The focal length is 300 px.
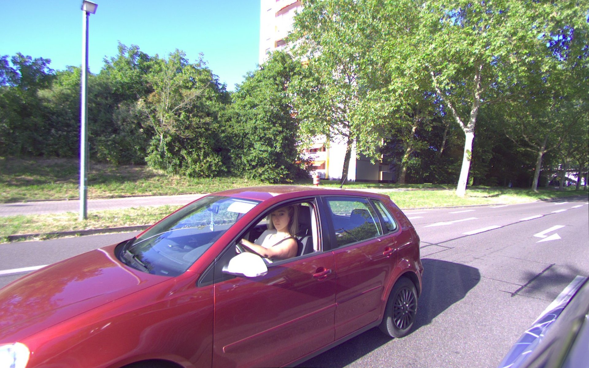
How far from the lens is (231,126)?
73.3 feet

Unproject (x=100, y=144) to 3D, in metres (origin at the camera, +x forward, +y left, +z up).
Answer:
(18.24, 11.41, 2.08)

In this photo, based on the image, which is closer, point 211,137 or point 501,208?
point 501,208

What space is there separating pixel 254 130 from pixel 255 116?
4.71ft

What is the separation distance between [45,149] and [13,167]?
6.03 feet

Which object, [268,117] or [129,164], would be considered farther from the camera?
[268,117]

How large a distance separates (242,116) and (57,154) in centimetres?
1187

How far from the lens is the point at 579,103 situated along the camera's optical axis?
2968 centimetres

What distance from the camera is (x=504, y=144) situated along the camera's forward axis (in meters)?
46.6

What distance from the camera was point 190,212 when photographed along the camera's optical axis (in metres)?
2.86

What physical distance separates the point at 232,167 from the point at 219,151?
172 centimetres

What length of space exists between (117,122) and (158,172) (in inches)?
173

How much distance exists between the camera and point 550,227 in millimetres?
10401

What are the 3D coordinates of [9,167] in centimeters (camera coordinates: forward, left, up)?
(1586, 1463, 67)

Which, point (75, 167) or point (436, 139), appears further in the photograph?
point (436, 139)

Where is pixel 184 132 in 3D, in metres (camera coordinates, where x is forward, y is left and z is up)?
(18.97, 6.60, 2.86)

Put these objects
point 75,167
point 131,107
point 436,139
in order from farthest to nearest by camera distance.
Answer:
point 436,139
point 131,107
point 75,167

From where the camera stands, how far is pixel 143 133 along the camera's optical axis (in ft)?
64.7

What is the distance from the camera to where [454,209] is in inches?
644

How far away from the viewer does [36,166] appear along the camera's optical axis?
16423 millimetres

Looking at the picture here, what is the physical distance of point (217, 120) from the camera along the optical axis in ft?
73.4

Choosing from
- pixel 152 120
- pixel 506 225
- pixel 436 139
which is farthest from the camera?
pixel 436 139

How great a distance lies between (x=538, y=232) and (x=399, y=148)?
3260 centimetres
